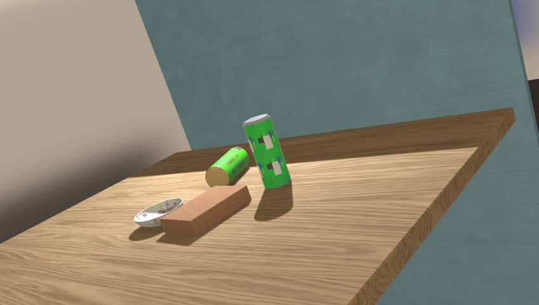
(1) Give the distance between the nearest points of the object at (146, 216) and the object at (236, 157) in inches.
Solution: approximately 3.0 inches
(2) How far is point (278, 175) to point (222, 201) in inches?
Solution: approximately 4.7 inches
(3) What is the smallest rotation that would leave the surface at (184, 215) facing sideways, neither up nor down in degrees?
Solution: approximately 90 deg
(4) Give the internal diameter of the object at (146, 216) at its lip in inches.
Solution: approximately 3.7 inches
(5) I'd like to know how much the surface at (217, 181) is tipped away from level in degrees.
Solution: approximately 90 deg
